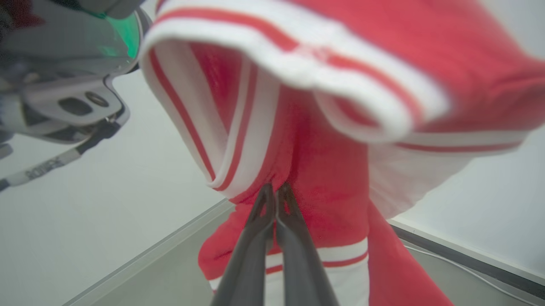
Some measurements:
Along the camera's viewing axis, pixel (495, 202) is 414 mm out.
From where the picture was taken, pixel (487, 182) is about 408 mm away.
In this image, the depth of pixel (496, 238) is roughly 427 mm.
